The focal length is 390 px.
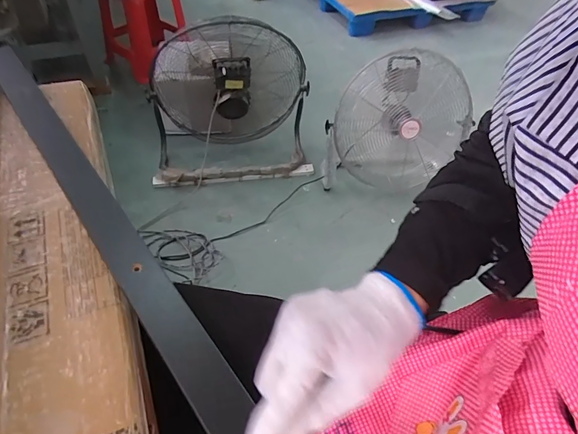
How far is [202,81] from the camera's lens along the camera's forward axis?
5.003ft

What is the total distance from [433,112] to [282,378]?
1.308 meters

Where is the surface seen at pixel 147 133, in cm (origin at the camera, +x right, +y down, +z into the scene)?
(-58.9, -34.5, 161.9)

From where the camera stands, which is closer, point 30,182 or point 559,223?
point 559,223

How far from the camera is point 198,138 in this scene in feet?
5.386

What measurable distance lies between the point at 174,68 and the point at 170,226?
0.575 meters

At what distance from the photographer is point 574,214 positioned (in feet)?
0.645

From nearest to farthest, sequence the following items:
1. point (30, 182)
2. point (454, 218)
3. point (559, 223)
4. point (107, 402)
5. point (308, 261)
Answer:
point (559, 223)
point (107, 402)
point (454, 218)
point (30, 182)
point (308, 261)

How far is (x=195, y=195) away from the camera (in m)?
1.523

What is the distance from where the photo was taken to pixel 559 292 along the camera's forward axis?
0.655ft

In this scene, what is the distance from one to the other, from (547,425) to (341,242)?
1117mm

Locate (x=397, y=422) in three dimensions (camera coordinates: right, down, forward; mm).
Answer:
(93, 177, 335)

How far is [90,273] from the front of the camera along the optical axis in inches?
13.55

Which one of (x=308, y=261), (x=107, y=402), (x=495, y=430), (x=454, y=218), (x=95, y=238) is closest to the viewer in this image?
(x=495, y=430)

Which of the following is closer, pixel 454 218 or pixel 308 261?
pixel 454 218

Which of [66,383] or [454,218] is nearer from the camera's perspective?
[66,383]

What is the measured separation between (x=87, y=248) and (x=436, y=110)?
1.290 meters

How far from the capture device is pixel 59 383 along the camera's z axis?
11.14 inches

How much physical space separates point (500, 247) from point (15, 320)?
1.300ft

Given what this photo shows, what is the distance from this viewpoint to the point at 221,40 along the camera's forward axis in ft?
4.242

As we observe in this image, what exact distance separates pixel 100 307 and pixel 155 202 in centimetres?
124.9

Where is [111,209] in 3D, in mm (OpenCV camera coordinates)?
(-169, -7, 372)

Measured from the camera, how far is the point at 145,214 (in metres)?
1.510
